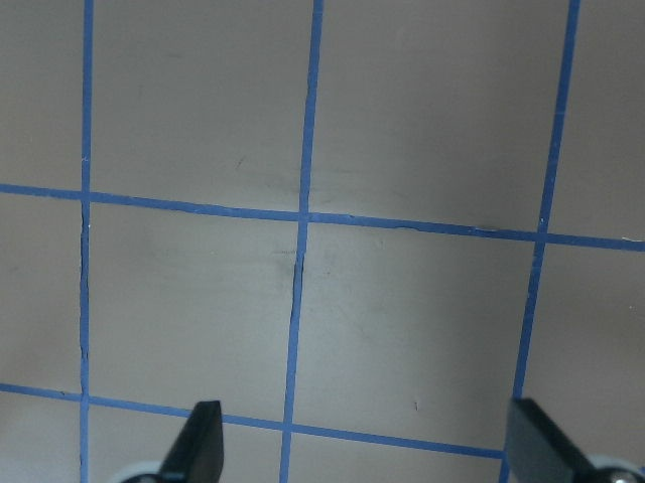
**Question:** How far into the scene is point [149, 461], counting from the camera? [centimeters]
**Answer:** 54.7

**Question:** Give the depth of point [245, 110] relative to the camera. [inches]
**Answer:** 18.8

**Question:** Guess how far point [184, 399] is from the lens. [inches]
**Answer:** 20.9

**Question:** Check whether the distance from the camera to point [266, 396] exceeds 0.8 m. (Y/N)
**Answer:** N

